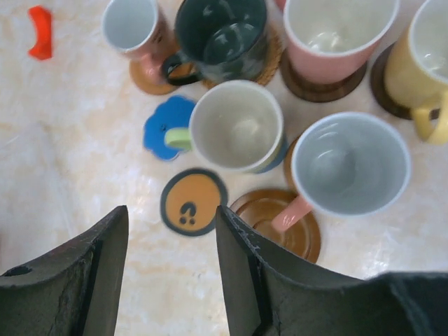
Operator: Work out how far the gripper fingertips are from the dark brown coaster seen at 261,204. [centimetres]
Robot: Approx. 22.0 cm
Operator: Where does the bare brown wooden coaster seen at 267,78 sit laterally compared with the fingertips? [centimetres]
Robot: Right 10.8 cm
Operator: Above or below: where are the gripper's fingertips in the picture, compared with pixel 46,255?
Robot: Above
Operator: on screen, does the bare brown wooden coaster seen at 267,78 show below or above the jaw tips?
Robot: Above
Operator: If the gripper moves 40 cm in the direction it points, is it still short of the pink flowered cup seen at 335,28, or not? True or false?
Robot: False
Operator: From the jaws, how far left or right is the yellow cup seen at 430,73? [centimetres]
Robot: Right 18.5 cm
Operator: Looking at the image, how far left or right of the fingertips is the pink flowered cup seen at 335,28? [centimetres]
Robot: Right 17.1 cm
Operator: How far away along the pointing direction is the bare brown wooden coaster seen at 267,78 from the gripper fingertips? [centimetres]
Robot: Approx. 23.2 cm
